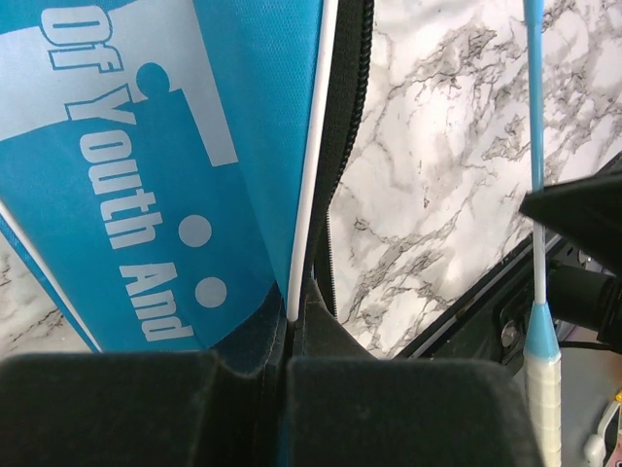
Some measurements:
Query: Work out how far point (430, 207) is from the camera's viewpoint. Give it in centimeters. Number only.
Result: 30.3
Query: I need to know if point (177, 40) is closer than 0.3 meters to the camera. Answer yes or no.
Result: yes
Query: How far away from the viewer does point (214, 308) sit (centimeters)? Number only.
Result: 14.6
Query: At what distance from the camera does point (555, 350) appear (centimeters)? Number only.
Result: 28.5
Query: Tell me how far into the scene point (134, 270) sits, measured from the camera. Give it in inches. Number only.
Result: 5.4
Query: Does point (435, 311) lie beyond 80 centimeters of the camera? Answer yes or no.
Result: no
